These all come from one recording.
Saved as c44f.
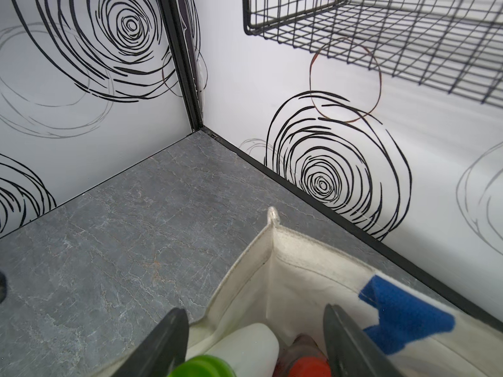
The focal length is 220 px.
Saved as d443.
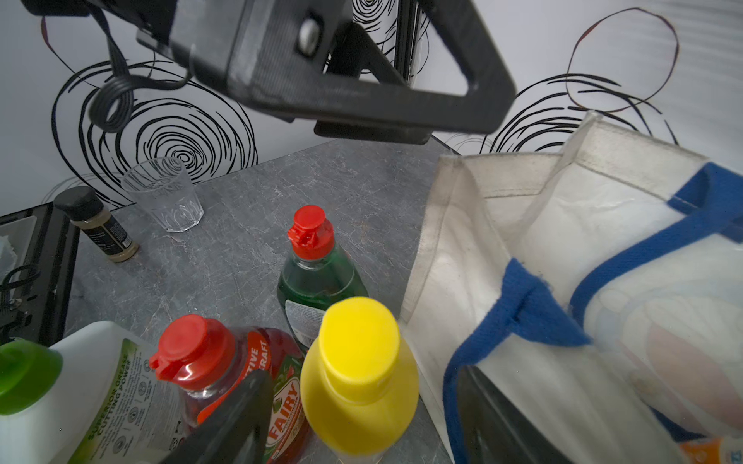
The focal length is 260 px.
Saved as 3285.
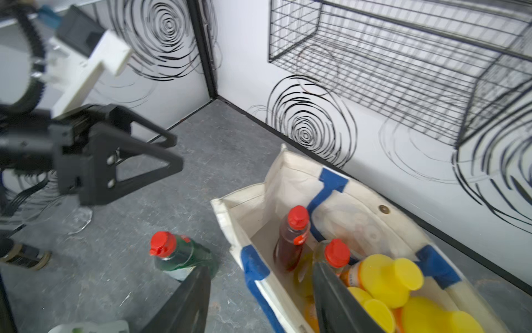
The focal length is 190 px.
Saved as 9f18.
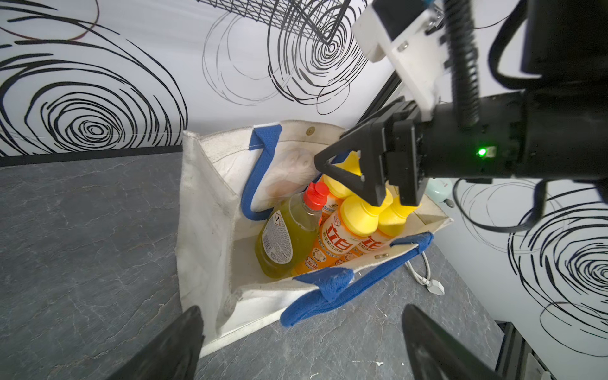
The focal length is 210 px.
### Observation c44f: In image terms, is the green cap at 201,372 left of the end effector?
Yes.

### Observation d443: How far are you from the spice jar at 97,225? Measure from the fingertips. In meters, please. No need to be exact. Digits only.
0.45

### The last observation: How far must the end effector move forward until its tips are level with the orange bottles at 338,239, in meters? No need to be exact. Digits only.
0.17

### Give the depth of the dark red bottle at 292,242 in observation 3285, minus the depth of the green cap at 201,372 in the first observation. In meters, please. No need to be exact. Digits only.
0.19

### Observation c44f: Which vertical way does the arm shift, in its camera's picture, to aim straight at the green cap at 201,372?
down

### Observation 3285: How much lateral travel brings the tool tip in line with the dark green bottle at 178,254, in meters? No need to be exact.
0.12 left

